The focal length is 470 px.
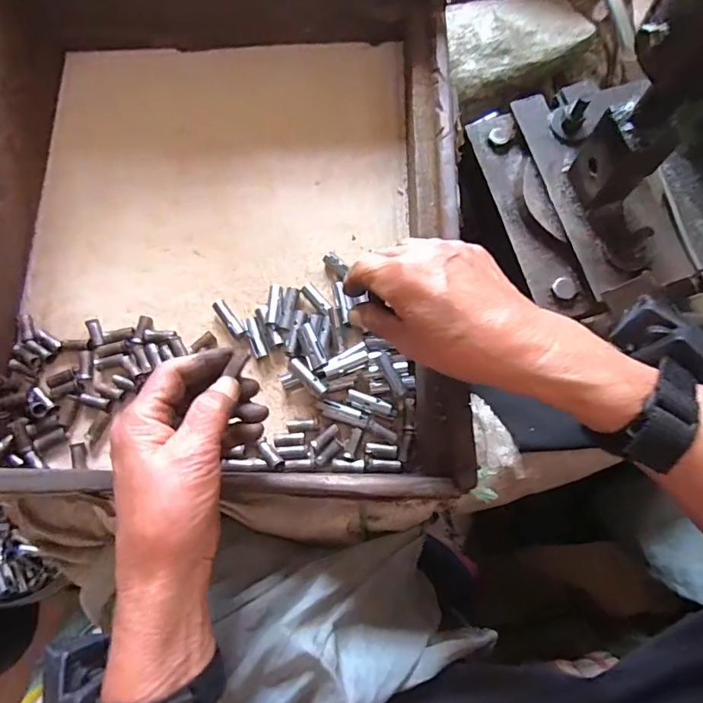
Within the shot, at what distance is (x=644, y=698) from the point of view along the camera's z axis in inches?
12.97

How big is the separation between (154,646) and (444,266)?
245mm

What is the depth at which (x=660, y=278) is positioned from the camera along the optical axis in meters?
0.383

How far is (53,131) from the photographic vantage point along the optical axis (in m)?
0.464

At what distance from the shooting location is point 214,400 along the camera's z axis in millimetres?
270

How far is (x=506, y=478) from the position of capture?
38.8cm

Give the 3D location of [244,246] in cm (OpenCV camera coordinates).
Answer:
(-9.7, -9.6, 42.7)

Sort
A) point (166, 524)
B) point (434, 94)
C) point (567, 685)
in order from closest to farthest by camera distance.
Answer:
point (166, 524), point (567, 685), point (434, 94)

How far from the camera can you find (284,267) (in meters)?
0.418

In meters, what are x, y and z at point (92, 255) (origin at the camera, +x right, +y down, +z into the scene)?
(-0.238, -0.089, 0.433)

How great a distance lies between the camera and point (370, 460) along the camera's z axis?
1.209ft

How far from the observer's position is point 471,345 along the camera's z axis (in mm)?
253

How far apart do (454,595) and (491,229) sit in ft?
1.685

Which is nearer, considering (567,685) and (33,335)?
(567,685)

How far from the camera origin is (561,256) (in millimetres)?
395

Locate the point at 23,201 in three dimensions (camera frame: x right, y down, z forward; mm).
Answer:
(-298, -137, 428)

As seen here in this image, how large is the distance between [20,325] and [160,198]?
0.547ft

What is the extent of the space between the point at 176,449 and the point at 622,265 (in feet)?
1.167

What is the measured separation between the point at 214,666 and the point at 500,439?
0.259 meters

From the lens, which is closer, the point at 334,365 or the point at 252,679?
the point at 252,679

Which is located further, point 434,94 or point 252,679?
point 434,94

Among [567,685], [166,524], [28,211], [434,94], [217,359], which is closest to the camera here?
[166,524]

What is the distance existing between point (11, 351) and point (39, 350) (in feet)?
0.073
